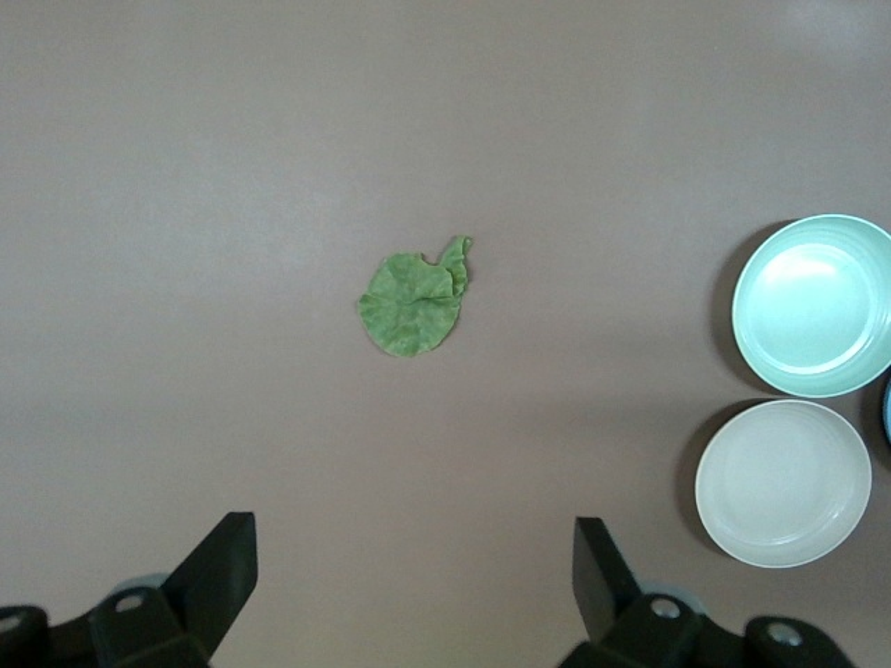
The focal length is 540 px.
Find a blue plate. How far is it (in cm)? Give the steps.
Position in the image: (812, 298)
Opposite edges: (811, 217), (811, 397)
Span in pixels = 397 − 217 = 180 px
Physical span ≈ 19.6 cm
Distance = focal length × physical span ÷ span in pixels = 540 × 19.6 ÷ 180 = 58.8 cm
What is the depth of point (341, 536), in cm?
63.6
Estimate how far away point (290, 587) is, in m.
0.644
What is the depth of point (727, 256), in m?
0.595
